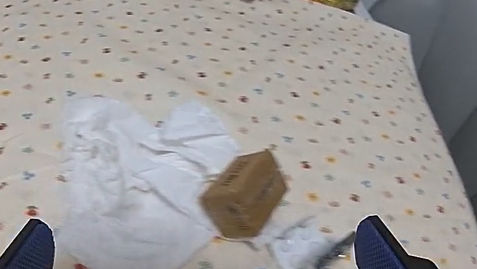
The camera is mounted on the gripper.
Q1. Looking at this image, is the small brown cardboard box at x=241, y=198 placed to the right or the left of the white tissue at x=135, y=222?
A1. right

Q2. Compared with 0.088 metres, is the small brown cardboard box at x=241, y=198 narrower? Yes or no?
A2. yes

